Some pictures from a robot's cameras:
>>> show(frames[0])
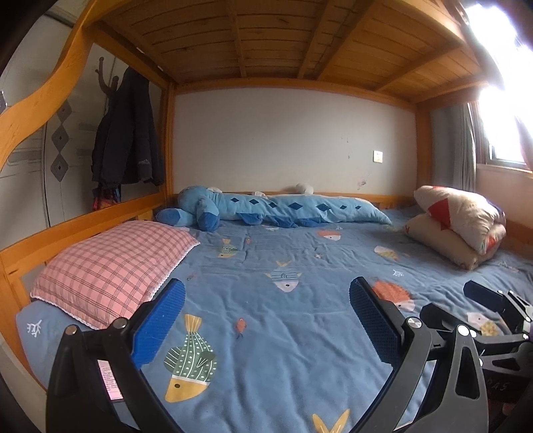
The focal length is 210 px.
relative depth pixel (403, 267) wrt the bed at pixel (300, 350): 31.8 cm.
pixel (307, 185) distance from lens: 131.3 cm.
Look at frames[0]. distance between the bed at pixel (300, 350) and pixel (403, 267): 57.1 cm.
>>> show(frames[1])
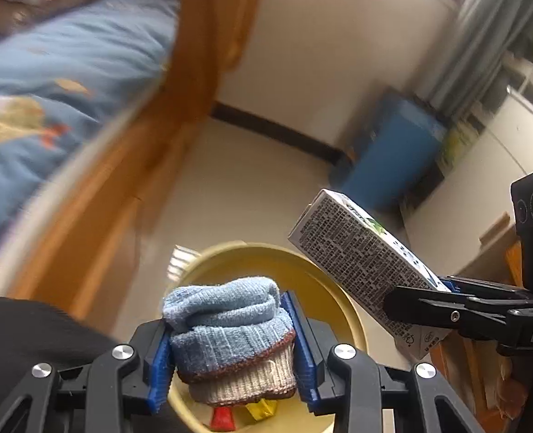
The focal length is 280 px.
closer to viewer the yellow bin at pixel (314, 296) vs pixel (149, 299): The yellow bin at pixel (314, 296).
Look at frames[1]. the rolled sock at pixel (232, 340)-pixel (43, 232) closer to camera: The rolled sock at pixel (232, 340).
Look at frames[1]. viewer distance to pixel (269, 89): 101.2 cm.
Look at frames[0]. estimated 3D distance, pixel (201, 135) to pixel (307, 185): 80.9 cm.
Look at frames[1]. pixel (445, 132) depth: 80.6 cm.
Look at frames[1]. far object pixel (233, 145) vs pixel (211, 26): Pixel (233, 145).
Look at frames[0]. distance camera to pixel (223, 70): 103.8 cm.
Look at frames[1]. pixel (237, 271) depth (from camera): 40.2 cm.
